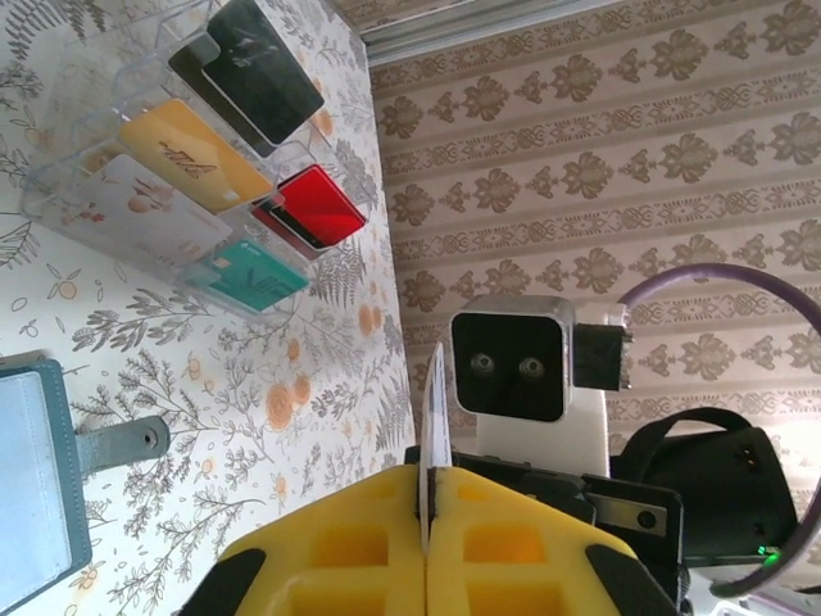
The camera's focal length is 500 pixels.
<question>Is the small grey-blue strap located at <122, 443> left or right of the gripper, and by how much?
A. left by 15 centimetres B. right by 15 centimetres</question>
<answer>A</answer>
<question>What's the horizontal offset of the red block located at <314, 205> from the tool tip in this view?
A. left by 8 centimetres B. right by 8 centimetres</question>
<answer>A</answer>
<question>What translation of the gripper, in its own frame, lands the fingertips on the black block located at <263, 64>?
A. left by 9 centimetres, then up by 7 centimetres, then forward by 24 centimetres B. left by 9 centimetres, then down by 7 centimetres, then forward by 24 centimetres C. right by 9 centimetres, then up by 7 centimetres, then forward by 24 centimetres D. right by 9 centimetres, then down by 7 centimetres, then forward by 24 centimetres</question>
<answer>A</answer>
<question>Could you work out how far sideways the hand needs to shift to line up with the orange-tan flat card located at <193, 154>?
A. right by 13 centimetres B. left by 13 centimetres</question>
<answer>B</answer>
<question>How far away along the pointing direction is the red block located at <314, 205> from the gripper fingertips?
A. 14 centimetres B. 29 centimetres</question>
<answer>B</answer>
<question>What's the distance from my viewpoint to the orange-tan flat card located at <193, 154>?
A. 19 centimetres B. 40 centimetres C. 28 centimetres</question>
<answer>C</answer>
<question>Should the TCP slide left or right to align with the small teal block located at <244, 276>?
A. left B. right</question>
<answer>A</answer>
<question>Still short of the small teal block located at <244, 276> after the jaws advance 19 centimetres straight ahead?
A. Yes B. No</question>
<answer>A</answer>
